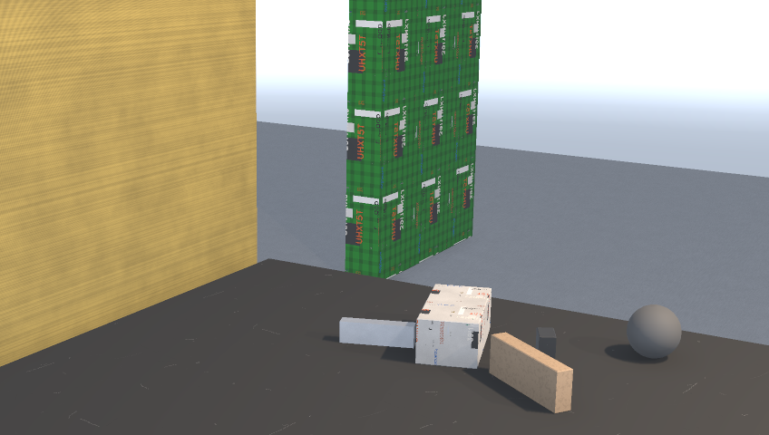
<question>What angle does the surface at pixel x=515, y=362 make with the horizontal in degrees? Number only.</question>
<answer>90</answer>
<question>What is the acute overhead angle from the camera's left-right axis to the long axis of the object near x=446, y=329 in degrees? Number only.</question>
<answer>79</answer>
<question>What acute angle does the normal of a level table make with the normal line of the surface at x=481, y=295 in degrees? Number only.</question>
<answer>1</answer>
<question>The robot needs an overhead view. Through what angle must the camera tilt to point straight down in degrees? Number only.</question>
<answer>76</answer>
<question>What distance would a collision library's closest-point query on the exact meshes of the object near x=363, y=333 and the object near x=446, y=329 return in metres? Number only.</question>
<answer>0.010</answer>
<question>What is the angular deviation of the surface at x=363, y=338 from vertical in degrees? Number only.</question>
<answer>0</answer>
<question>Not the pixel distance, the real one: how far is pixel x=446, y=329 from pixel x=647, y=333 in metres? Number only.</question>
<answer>0.210</answer>
